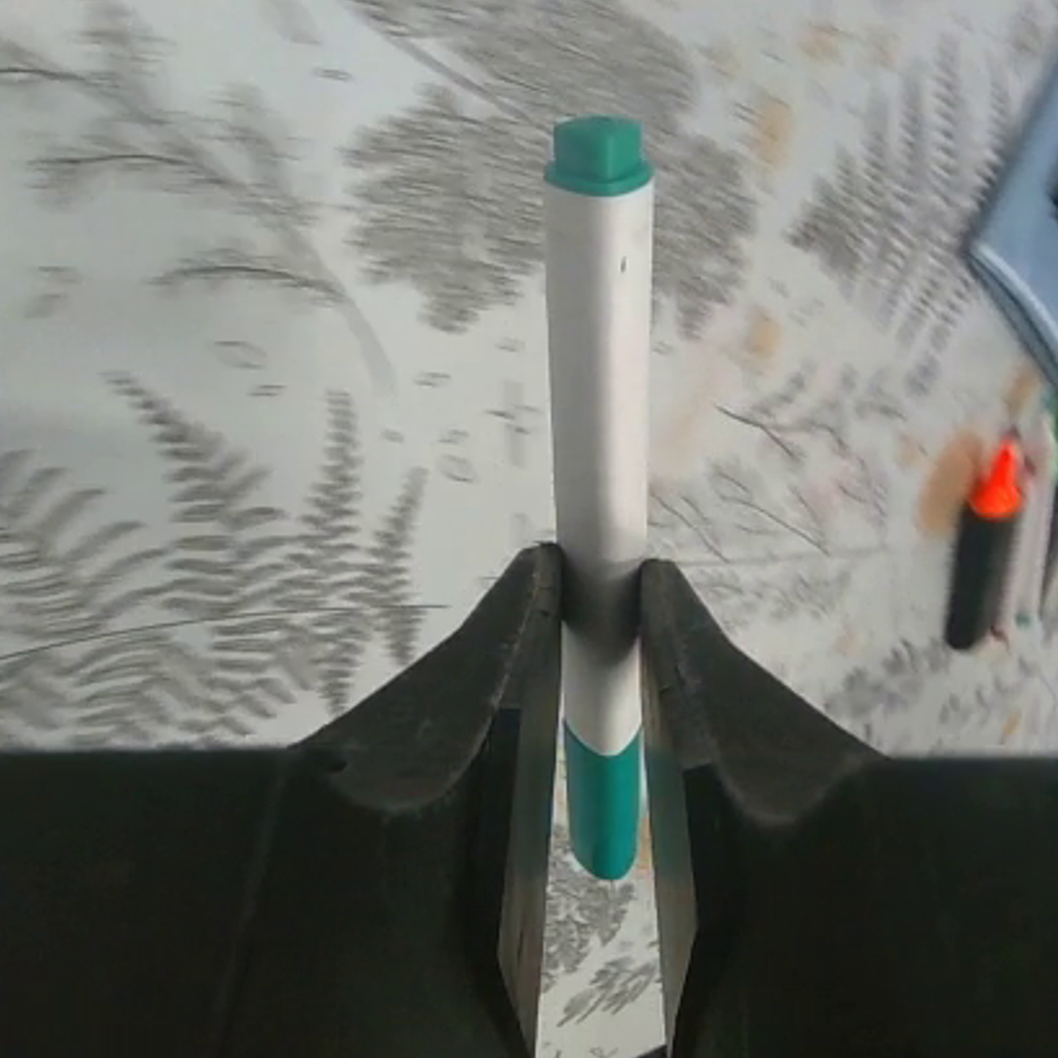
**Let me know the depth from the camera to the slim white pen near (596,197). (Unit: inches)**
4.4 in

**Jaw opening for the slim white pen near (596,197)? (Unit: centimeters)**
1.3 cm

